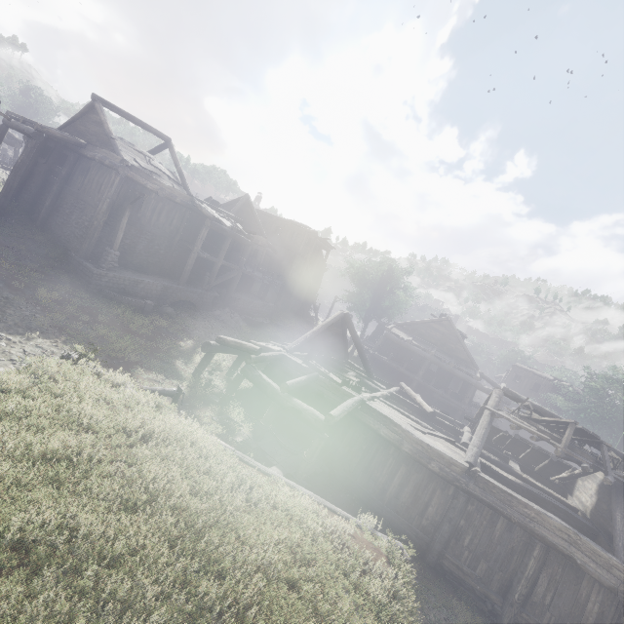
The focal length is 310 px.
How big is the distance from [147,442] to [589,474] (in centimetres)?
1832

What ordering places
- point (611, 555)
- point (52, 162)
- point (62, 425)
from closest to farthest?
point (62, 425)
point (611, 555)
point (52, 162)

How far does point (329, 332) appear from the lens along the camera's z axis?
19312 millimetres

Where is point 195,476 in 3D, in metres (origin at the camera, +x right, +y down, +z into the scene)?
(-1.82, 2.57, 4.88)

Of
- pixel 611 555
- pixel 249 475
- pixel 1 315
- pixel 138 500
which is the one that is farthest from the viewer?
pixel 1 315

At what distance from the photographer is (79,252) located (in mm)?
17328

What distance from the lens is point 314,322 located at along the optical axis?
4109cm

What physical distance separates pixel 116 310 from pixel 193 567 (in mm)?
15849

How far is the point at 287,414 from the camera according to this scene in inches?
571

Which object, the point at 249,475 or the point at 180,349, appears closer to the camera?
the point at 249,475

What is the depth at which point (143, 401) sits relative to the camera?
6.29m

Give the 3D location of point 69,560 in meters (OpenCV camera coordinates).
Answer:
(-2.35, 2.41, 3.03)

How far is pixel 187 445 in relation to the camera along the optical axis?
5289mm

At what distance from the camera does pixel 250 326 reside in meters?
26.0

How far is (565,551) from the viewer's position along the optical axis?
9.52m

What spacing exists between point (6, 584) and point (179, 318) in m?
18.0

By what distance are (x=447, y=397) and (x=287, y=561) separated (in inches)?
1025

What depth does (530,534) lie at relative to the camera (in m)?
9.96

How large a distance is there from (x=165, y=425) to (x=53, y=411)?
1647mm

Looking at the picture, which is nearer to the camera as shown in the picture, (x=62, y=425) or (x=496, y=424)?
(x=62, y=425)

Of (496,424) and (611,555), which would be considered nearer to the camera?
(611,555)

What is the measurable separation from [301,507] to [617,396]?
32971mm

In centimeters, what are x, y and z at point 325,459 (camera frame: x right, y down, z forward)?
(56, 628, 1327)
